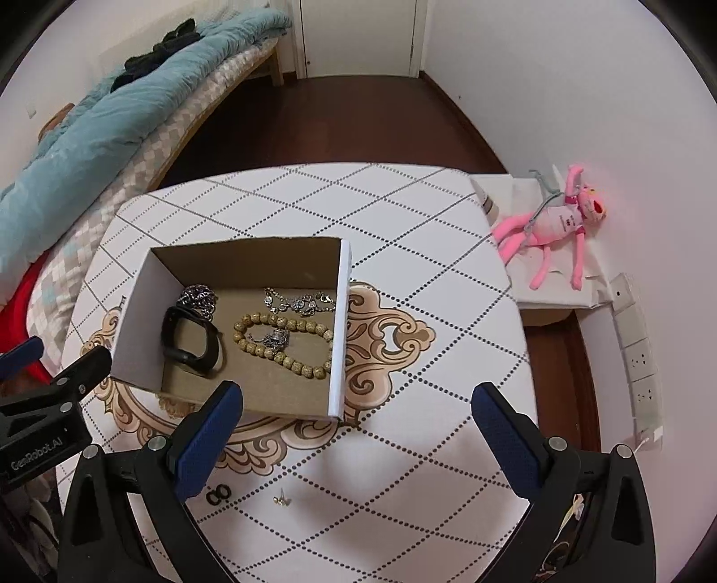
Operator: If you measured straight from the spot at pixel <396, 370> to the spot at pixel <419, 325> with a ruler, what would you get? Answer in millimetres. Number only.
Robot: 45
Operator: From where the camera stands, is the spot at pixel <276, 418> or the spot at pixel <418, 163> closer?
Robot: spot at pixel <276, 418>
Operator: Tell me the distance between the spot at pixel <418, 163> and the spot at pixel <475, 323>. Answer in millimetres. Number only.
Robot: 996
Operator: How far is the spot at pixel <276, 418> away from the spot at pixel <447, 383>? Answer in millimetres. Number only.
Robot: 141
Operator: Estimate how far from the lens the spot at pixel <396, 370> is. Answer in millimetres. Number only.
Robot: 218
Operator: Which is closer: the spot at pixel <352, 289>, the spot at pixel <447, 383>?
Robot: spot at pixel <447, 383>
Operator: The spot at pixel <475, 323>: less than 300 millimetres from camera?
Robot: Yes
